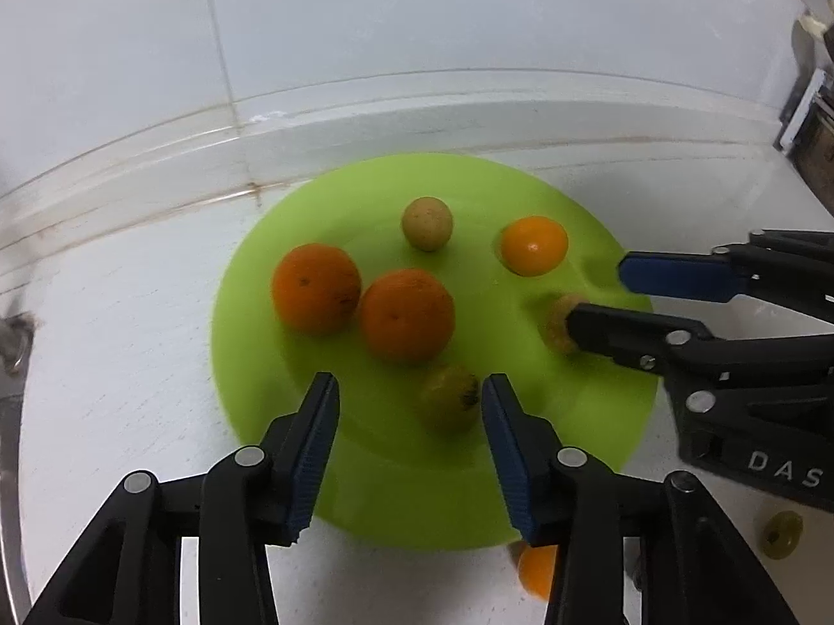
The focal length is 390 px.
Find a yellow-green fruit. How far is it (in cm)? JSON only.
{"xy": [427, 223], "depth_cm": 19.7}
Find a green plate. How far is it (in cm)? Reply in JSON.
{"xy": [406, 486], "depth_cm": 13.3}
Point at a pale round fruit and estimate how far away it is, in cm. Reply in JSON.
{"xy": [555, 327], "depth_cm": 16.4}
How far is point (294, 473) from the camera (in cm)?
7.6
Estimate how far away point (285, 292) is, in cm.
15.9
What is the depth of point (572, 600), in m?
0.04
